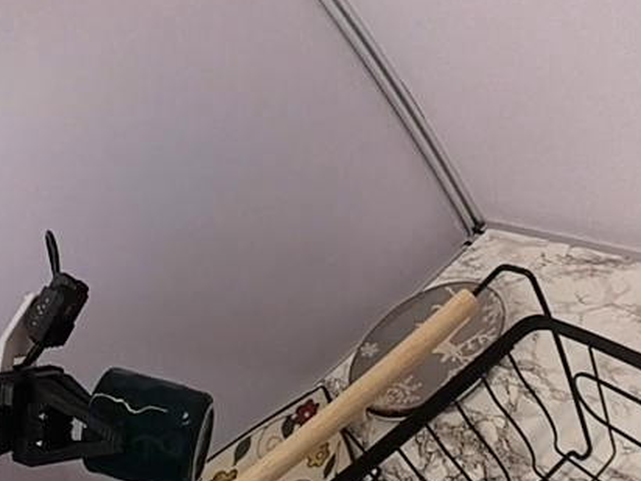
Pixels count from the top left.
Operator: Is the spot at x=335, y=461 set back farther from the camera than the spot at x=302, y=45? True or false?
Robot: false
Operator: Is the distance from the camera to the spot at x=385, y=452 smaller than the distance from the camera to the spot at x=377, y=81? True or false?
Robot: true
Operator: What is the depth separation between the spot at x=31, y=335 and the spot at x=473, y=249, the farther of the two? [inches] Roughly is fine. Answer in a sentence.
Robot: The distance from the camera to the spot at x=473, y=249 minus the distance to the spot at x=31, y=335 comes out to 18 inches.
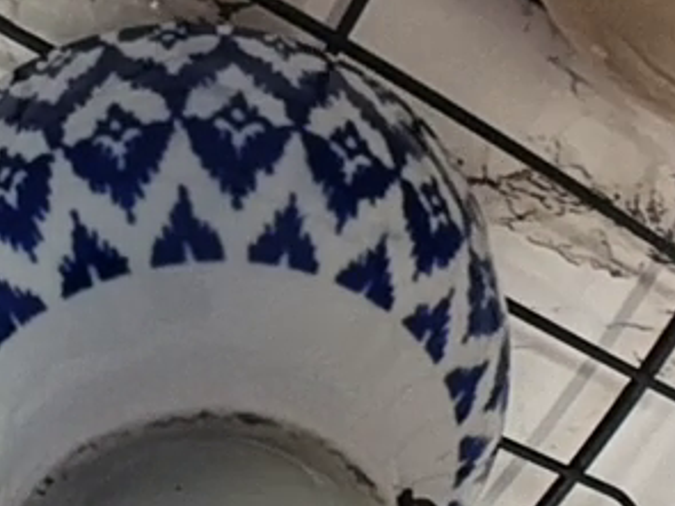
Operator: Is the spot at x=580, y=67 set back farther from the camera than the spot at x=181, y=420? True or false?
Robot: true
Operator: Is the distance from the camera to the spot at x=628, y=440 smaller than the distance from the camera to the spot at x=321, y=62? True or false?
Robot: false
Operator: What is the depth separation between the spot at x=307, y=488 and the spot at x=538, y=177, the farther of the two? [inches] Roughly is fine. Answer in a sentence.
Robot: The distance from the camera to the spot at x=538, y=177 minus the distance to the spot at x=307, y=488 comes out to 3 inches.
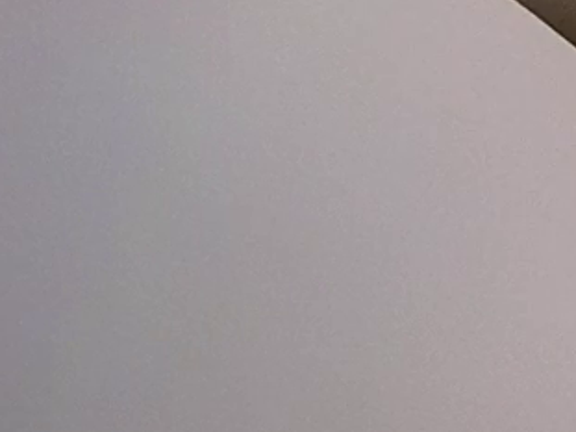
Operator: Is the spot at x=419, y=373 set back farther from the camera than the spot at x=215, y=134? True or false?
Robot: true
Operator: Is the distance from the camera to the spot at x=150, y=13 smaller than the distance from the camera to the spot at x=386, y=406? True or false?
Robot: true
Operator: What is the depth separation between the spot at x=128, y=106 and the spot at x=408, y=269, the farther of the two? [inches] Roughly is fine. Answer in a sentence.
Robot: The distance from the camera to the spot at x=408, y=269 minus the distance to the spot at x=128, y=106 comes out to 5 inches.
